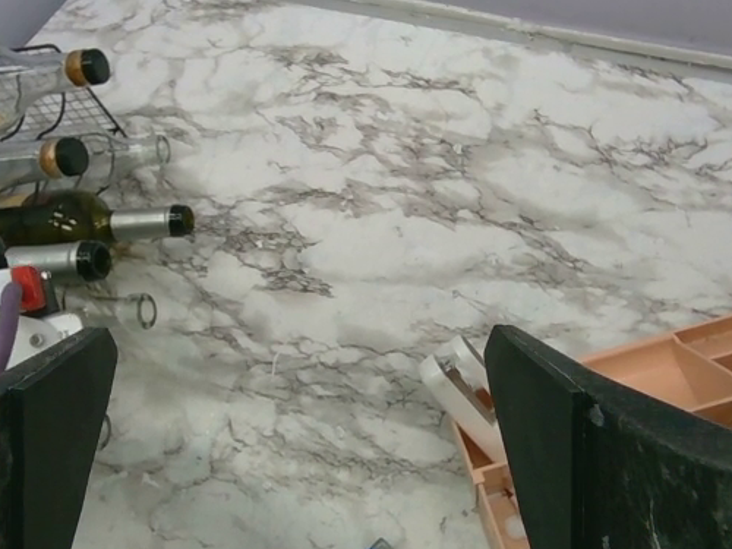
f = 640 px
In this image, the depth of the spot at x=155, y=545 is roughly 472 mm.
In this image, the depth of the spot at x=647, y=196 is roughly 546 mm.
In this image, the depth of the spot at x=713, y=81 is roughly 592 mm.
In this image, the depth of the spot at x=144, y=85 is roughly 715 mm.
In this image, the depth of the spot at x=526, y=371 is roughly 126 mm.
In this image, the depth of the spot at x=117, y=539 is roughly 477 mm.
